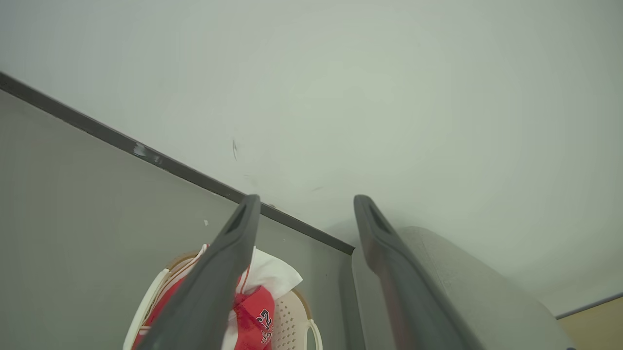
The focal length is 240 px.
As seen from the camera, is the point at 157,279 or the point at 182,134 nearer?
the point at 157,279

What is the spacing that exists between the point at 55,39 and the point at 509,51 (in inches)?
36.32

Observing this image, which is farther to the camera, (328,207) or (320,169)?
(328,207)

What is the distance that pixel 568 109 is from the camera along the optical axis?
528mm

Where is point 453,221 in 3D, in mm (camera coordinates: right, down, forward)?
(471, 173, 783)

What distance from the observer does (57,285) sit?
1.186 ft

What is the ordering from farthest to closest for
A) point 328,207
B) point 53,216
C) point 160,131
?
1. point 328,207
2. point 160,131
3. point 53,216

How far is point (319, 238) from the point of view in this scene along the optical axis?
0.835m

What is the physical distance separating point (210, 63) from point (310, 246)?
0.606 meters

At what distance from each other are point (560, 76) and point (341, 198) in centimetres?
58.6

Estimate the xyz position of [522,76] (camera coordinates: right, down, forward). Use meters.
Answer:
(0.454, -0.201, 0.490)

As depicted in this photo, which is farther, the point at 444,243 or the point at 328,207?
the point at 328,207

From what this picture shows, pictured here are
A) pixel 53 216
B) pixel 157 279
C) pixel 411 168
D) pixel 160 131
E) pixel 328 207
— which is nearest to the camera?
pixel 157 279

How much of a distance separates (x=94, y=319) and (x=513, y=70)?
0.911 m

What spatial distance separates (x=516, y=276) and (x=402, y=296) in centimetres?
136.6

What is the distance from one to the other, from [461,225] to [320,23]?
76.0 cm

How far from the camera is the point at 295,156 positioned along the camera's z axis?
2.057 feet

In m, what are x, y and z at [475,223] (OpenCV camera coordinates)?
(0.551, 0.180, 0.788)

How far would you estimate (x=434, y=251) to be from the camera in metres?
0.563

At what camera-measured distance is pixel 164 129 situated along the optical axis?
575 mm

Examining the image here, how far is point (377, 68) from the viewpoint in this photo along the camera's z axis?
1.620 feet

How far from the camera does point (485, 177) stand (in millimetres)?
667

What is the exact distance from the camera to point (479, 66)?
48.3 centimetres
